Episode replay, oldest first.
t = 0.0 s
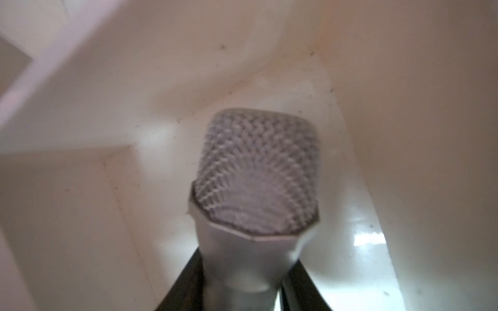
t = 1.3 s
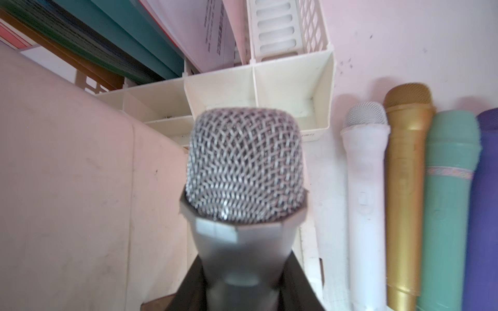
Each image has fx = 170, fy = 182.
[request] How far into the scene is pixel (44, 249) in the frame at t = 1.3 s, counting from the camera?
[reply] Approximately 0.068 m.
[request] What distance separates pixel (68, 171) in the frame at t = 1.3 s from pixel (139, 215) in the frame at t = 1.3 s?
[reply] Best guess: 0.048 m.
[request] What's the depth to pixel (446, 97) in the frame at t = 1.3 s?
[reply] Looks like 0.228 m.
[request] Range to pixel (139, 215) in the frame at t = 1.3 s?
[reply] That's 0.115 m.
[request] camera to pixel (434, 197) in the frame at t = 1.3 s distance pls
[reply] Depth: 0.186 m.
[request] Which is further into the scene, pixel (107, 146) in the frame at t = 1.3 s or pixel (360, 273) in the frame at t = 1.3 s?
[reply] Pixel (360, 273) in the frame at t = 1.3 s is further.
